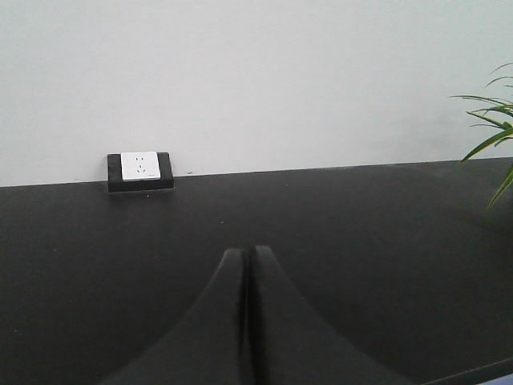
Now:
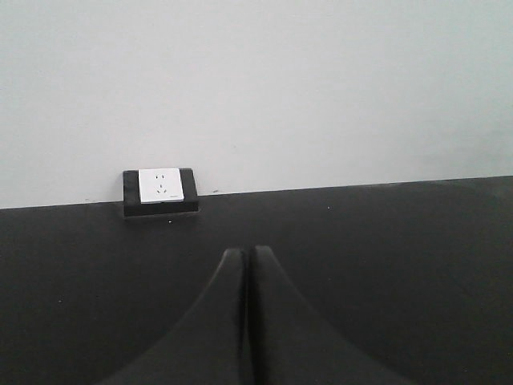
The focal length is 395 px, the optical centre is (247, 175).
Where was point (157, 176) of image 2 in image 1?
[137, 158]
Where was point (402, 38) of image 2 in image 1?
[352, 38]
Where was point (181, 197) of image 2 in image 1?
[158, 176]
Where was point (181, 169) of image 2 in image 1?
[158, 153]
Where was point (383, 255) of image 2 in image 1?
[326, 220]
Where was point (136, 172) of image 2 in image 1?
[119, 155]
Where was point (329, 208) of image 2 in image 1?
[288, 186]
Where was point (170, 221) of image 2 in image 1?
[148, 196]
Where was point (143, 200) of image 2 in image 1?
[124, 178]
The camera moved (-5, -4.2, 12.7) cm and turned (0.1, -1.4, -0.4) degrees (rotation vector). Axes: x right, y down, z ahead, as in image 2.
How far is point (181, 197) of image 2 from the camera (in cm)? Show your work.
In image 1: (158, 176)
Lens distortion: small
Corrected for the turn = (158, 176) rotated by (-0.1, 1.4, 0.4) degrees = (168, 176)
Shift in y = 176 - 197 = -21 px
Pixels from centre = 176 - 175 = 1 px
Depth = (focal length * move down - pixels from centre * move ahead) / shift = (395 * (-4.2) - 1 * 12.7) / (-21) = (-1659 - 12.7) / (-21) = -1671.7 / (-21) = 79.6 cm
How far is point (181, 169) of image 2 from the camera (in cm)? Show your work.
In image 1: (158, 153)
Lens distortion: small
Corrected for the turn = (158, 153) rotated by (-0.1, 1.4, 0.4) degrees = (168, 153)
Shift in y = 153 - 169 = -16 px
Pixels from centre = 153 - 175 = -22 px
Depth = (focal length * move down - pixels from centre * move ahead) / shift = (395 * (-4.2) - (-22) * 12.7) / (-16) = (-1659 - (-279.4)) / (-16) = -1379.6 / (-16) = 86.2 cm
